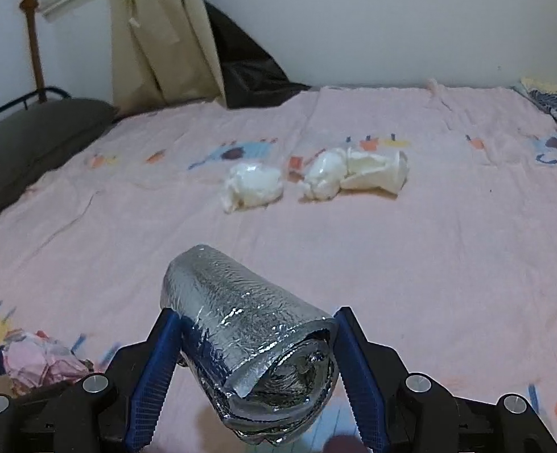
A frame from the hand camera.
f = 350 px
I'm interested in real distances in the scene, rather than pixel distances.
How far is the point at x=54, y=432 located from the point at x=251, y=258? About 30.0 cm.
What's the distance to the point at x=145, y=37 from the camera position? About 85.9 cm.
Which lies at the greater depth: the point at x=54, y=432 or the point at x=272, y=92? The point at x=272, y=92.
